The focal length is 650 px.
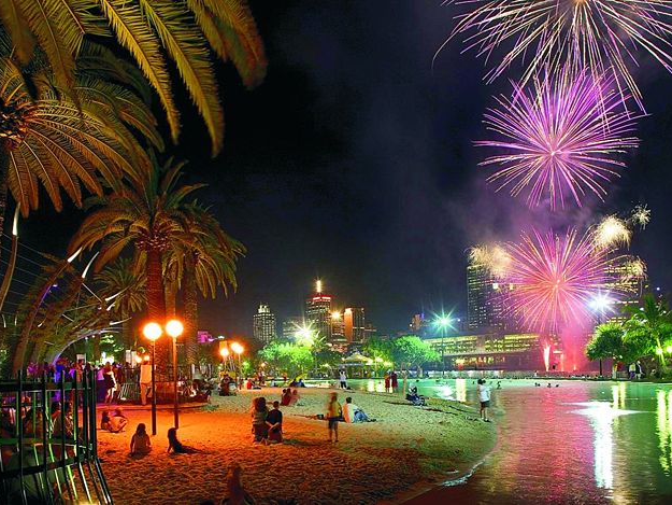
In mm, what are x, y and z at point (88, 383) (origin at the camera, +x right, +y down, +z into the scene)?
(-2649, 1405, 6956)

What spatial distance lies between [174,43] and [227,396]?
2613 cm

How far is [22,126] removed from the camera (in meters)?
12.6

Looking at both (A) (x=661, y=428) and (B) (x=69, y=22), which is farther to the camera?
(A) (x=661, y=428)

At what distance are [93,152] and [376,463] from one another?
9.16 metres

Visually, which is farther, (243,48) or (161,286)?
(161,286)

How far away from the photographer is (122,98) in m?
13.7

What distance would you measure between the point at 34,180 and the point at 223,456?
8.15 meters

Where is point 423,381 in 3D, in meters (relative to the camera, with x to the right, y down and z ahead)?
(9.82, 14.55, 73.08)

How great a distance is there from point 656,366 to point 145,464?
64767 mm

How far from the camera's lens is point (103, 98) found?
1312 centimetres

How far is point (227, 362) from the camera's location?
64.0 meters

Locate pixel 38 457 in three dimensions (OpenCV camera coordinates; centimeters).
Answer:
(-315, 216, 686)

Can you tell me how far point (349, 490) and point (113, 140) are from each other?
864 centimetres

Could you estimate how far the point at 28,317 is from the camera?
25.8 metres

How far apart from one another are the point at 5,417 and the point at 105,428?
5088mm

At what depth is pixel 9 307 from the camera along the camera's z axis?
1336 inches

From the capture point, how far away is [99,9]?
11181 millimetres

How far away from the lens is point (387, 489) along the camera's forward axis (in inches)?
457

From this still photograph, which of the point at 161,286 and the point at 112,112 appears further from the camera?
the point at 161,286

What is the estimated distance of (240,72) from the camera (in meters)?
8.95

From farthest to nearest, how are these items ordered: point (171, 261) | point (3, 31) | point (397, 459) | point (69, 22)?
1. point (171, 261)
2. point (397, 459)
3. point (3, 31)
4. point (69, 22)

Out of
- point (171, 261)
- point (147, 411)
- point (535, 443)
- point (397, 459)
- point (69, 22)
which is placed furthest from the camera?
point (171, 261)
